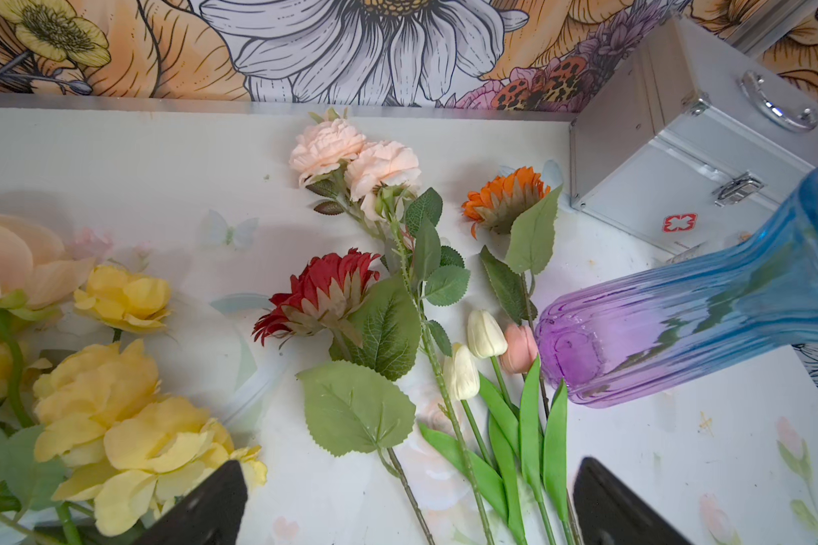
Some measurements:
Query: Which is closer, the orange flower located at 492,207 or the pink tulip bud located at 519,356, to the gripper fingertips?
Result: pink tulip bud
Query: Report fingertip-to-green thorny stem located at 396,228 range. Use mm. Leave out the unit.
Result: 224
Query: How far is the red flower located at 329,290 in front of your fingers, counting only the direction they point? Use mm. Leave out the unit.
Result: 145
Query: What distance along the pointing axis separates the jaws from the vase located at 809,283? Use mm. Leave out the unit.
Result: 84
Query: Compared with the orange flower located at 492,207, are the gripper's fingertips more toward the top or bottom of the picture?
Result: bottom
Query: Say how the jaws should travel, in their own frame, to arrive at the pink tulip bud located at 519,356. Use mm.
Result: right: 94, then down: 98, then forward: 181
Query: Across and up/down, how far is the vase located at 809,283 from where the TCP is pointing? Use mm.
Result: right: 192, then up: 17
